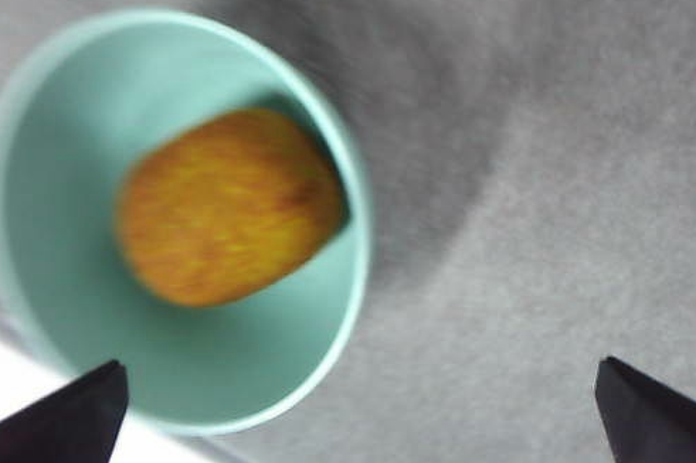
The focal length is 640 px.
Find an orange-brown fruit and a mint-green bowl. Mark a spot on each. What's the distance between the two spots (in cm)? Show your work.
Orange-brown fruit: pixel (234, 203), depth ≈ 18.6 cm
Mint-green bowl: pixel (125, 79), depth ≈ 19.9 cm
Offset in the image plane ≈ 5.3 cm
Depth offset = 19.9 - 18.6 = 1.3 cm
Straight-line distance = √(offset in the image plane² + depth offset²) = √(5.3² + 1.3²) = 5.5 cm
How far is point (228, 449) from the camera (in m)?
0.259
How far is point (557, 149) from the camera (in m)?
0.197
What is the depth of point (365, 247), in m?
0.175
